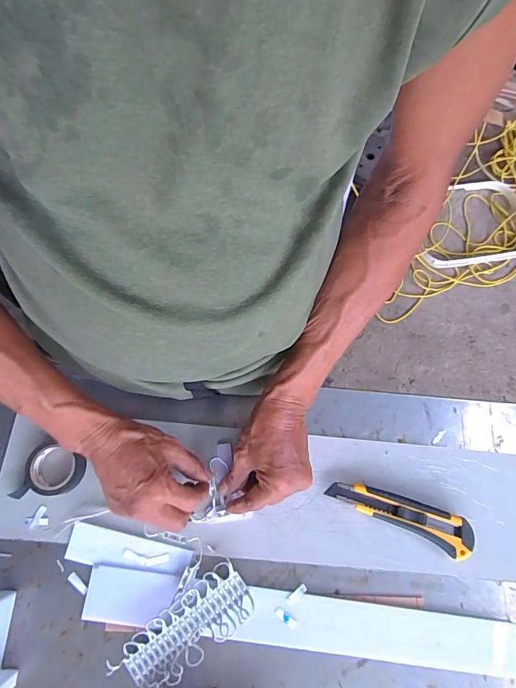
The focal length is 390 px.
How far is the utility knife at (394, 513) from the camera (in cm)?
43.6
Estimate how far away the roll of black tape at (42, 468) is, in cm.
43.6
